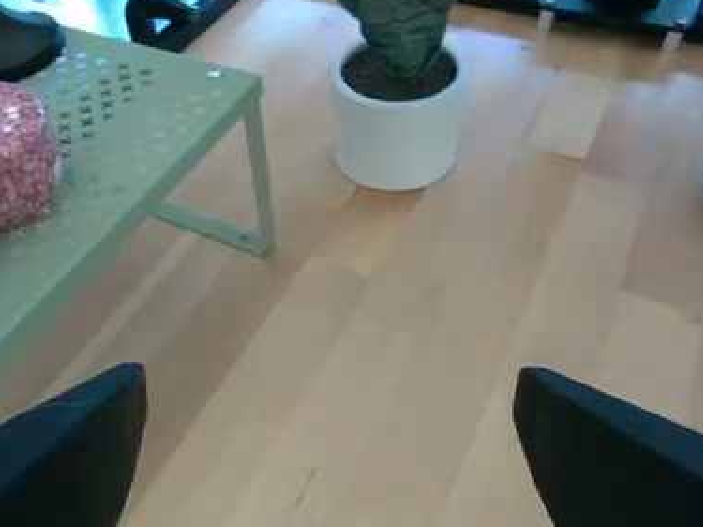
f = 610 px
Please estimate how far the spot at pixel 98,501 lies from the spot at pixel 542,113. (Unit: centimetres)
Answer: 50.2 cm
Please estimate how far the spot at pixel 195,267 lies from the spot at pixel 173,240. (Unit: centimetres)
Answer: 3.3 cm
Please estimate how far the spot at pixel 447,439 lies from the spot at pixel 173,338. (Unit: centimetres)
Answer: 17.5 cm
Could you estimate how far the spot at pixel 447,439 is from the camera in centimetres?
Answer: 33.4 cm
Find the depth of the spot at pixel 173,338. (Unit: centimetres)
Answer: 37.3 cm
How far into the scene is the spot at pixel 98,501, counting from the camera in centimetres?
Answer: 8.2 cm
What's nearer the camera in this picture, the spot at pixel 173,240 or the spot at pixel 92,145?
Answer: the spot at pixel 92,145
